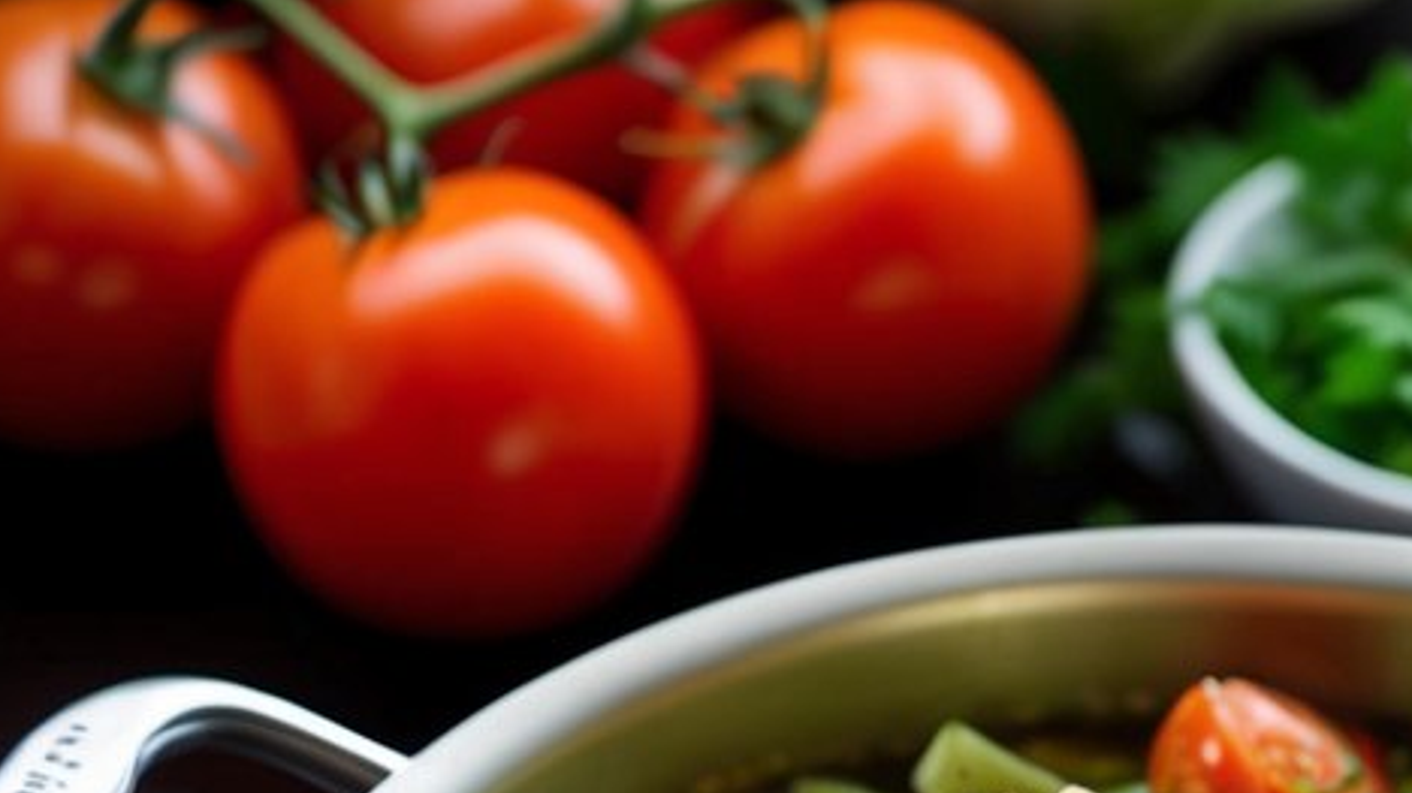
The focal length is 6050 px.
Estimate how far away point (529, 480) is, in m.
0.83
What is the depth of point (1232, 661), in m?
0.74
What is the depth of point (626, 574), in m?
0.85
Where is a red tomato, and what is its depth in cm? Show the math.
Location: (463, 405)
Edge pixels: (221, 444), (704, 369)
Apparent size = √((704 − 221)² + (444 − 369)²) = 489 px
Physical size ≈ 6.7 cm
Depth = focal length × physical size ÷ apparent size = 6050 × 6.7 ÷ 489 = 82.9 cm
